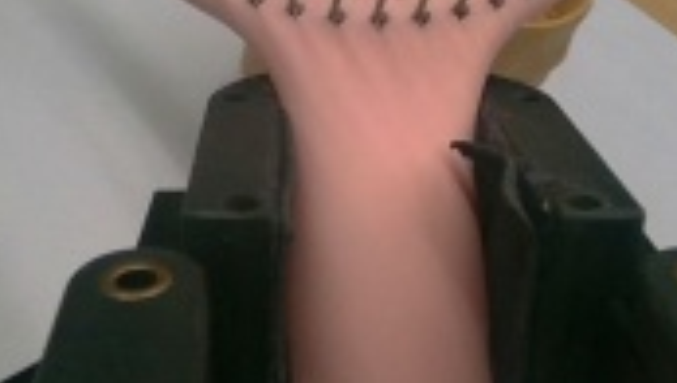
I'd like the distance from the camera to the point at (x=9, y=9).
I'd estimate 10.4 inches.
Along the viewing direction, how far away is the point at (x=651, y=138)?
Approximately 13.2 inches.
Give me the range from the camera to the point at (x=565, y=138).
Depth: 3.4 inches.
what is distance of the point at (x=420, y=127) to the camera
Roughly 3.3 inches.
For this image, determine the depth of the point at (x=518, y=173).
It's 3.1 inches away.
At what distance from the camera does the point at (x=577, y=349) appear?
About 3.0 inches from the camera.
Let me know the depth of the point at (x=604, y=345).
Roughly 3.0 inches.
